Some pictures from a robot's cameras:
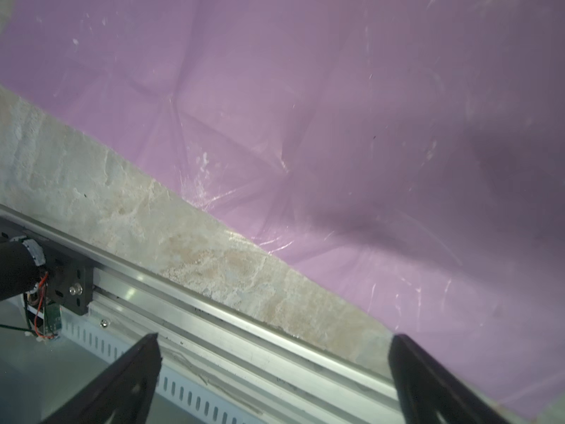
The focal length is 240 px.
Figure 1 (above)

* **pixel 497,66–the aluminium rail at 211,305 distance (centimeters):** 27
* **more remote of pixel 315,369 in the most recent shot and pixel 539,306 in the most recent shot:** pixel 315,369 in the most recent shot
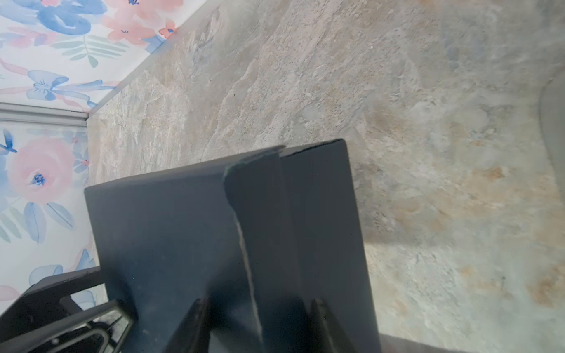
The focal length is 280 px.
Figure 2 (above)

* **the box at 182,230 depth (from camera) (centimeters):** 9
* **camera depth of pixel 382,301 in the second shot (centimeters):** 22
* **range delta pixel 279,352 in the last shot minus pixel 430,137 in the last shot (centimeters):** -12
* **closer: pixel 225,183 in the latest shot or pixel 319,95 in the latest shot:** pixel 225,183 in the latest shot
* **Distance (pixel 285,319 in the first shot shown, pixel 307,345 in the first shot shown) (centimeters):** 3
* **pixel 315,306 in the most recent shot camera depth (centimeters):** 9
